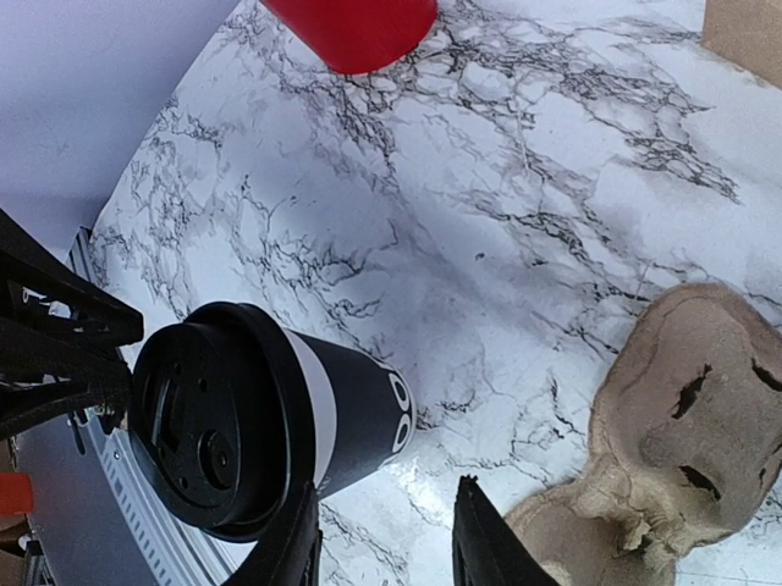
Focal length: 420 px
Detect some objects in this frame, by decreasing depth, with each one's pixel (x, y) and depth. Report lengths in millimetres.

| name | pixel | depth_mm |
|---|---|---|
| red cup | [351, 37] | 253 |
| brown cardboard cup carrier | [686, 437] | 114 |
| black paper coffee cup | [232, 409] | 111 |

